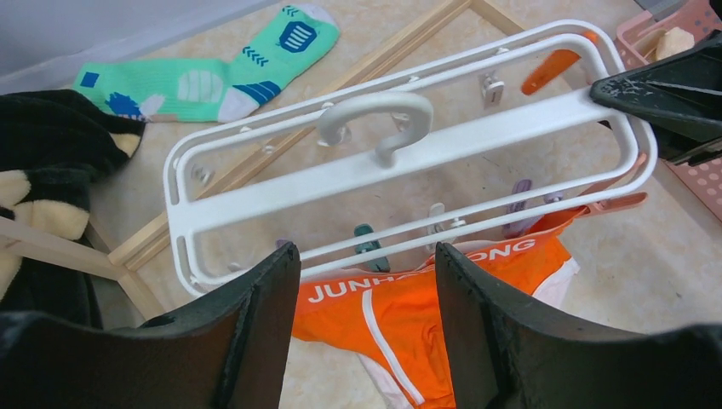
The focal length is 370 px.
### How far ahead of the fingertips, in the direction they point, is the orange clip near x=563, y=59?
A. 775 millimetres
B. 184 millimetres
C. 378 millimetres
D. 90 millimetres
B. 184 millimetres

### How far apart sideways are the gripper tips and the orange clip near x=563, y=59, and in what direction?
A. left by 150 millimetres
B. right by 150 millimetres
B. right by 150 millimetres

